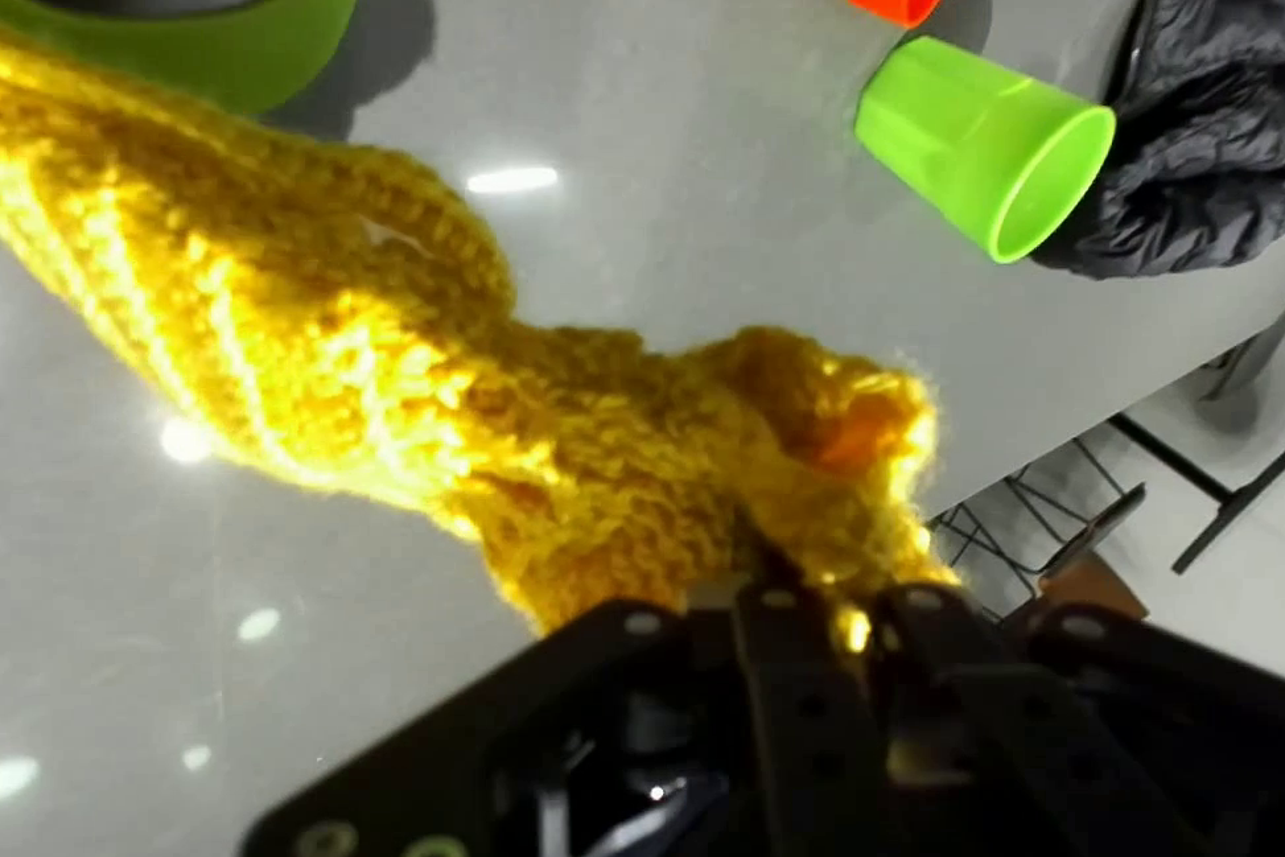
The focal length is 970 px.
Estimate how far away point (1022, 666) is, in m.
0.106
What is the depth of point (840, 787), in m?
0.086
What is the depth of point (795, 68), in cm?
48.1
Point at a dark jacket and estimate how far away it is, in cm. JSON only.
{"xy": [1231, 134], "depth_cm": 72.7}
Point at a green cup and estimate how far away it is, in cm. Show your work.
Position in the image: (980, 145)
Edge pixels: (895, 49), (1075, 206)
Size in the image = √((1075 - 895)² + (206 - 49)²) = 239 px
Real size ≈ 12.7 cm
Depth = focal length × real size / size in the image = 970 × 12.7 / 239 = 51.5 cm
